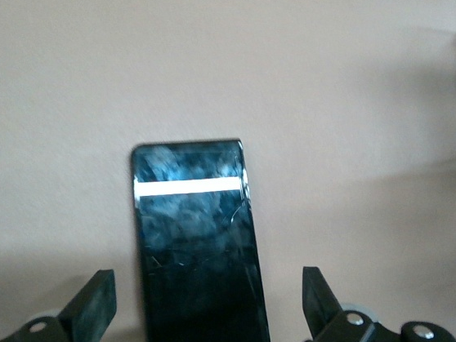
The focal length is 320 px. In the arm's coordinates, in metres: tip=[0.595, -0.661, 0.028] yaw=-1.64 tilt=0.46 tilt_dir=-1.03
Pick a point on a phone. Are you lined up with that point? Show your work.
Phone: pixel (195, 240)
Going straight down, the gripper lands at: (196, 266)
Offset right in the picture: about 0.000 m
Offset up in the picture: about 0.015 m
Picture right, in the arm's axes = (cos(yaw), sin(yaw)) = (cos(-1.64), sin(-1.64)) = (-0.069, -0.998)
Picture up, in the arm's axes = (-sin(yaw), cos(yaw)) = (0.998, -0.069)
Move = offset right * picture right + offset up * picture up = 0.000 * (-0.069, -0.998) + 0.015 * (0.998, -0.069) = (0.015, -0.001) m
Target = tip + move = (0.595, -0.661) + (0.015, -0.001) = (0.610, -0.662) m
Length of the move = sqrt(0.015^2 + (-0.001)^2) = 0.015 m
Lined up (within 0.02 m)? 0.015 < 0.02, so yes
